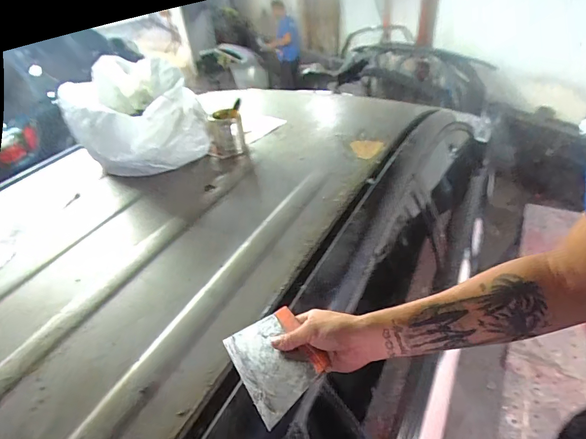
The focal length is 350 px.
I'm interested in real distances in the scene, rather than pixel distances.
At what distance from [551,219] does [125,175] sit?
205.9 cm

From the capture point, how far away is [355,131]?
3.789 ft

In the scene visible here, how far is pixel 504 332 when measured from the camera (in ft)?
1.282

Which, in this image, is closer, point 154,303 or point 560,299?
point 560,299

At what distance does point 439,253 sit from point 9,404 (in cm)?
157.1

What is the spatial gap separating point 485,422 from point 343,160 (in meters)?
1.700

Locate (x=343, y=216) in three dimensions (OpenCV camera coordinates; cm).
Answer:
(11.8, -0.7, 82.9)

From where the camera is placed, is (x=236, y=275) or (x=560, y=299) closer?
(x=560, y=299)

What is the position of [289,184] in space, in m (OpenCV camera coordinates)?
(-0.010, -0.093, 0.947)

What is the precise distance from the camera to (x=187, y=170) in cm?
97.5

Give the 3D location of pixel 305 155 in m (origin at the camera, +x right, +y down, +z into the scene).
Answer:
(0.037, -0.187, 1.038)

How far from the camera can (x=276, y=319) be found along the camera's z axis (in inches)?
19.72

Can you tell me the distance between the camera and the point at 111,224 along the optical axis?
2.726ft

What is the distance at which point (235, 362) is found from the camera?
1.540 feet

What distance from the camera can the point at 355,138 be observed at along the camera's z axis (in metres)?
1.118

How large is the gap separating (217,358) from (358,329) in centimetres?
26.1

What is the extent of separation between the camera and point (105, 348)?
57.8cm

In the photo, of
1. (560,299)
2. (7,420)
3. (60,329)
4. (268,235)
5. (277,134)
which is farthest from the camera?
(277,134)

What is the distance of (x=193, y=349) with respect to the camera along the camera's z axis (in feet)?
1.880

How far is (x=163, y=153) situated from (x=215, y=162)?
0.523 ft

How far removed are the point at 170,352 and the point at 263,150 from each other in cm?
63.1

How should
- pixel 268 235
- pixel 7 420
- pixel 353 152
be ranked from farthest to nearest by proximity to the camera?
pixel 353 152
pixel 268 235
pixel 7 420

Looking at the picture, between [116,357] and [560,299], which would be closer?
[560,299]
